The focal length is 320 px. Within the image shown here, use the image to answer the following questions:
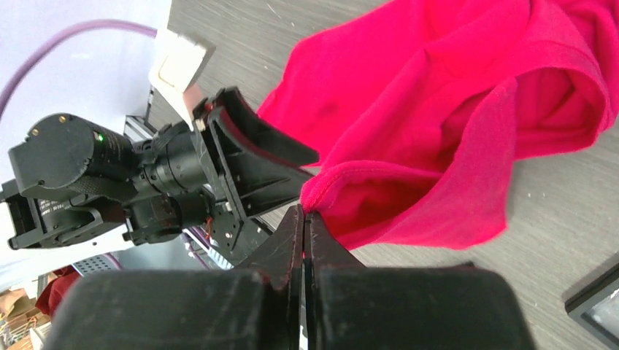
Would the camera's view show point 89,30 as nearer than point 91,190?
No

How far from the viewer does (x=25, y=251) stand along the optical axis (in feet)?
0.939

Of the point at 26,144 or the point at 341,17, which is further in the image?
the point at 341,17

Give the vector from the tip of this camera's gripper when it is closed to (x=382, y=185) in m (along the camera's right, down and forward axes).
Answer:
(0.041, -0.012, 0.020)

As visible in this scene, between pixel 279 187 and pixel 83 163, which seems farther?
pixel 279 187

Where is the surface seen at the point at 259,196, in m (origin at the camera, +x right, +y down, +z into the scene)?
(-0.048, 0.019, 0.292)

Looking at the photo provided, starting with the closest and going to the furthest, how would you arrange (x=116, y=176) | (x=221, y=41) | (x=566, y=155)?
(x=116, y=176) < (x=566, y=155) < (x=221, y=41)

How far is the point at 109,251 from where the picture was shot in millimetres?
431

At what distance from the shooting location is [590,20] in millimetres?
260

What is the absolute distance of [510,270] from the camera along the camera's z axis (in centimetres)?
32.5

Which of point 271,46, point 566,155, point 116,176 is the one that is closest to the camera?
point 116,176

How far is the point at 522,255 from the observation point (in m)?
0.317

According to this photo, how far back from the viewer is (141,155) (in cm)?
27.9

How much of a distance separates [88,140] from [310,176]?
0.174 metres

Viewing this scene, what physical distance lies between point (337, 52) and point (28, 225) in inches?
14.22

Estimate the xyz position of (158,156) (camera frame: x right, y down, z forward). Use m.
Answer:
(-0.136, -0.018, 0.279)

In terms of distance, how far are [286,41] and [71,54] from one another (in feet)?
1.390

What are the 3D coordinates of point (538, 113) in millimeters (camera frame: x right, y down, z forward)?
(208, -58, 286)

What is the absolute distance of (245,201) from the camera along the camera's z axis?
0.287 m

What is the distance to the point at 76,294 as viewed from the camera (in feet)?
0.107

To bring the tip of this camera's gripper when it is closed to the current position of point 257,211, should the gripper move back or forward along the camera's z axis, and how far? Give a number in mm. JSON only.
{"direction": "forward", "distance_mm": 142}

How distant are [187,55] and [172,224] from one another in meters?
0.319

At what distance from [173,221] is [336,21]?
37.6 cm

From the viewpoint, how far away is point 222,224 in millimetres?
559

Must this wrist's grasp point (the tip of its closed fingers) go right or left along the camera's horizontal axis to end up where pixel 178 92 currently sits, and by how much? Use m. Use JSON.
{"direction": "left", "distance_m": 0.102}

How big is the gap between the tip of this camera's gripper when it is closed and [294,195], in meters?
0.149

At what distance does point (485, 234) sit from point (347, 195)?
23.3 cm
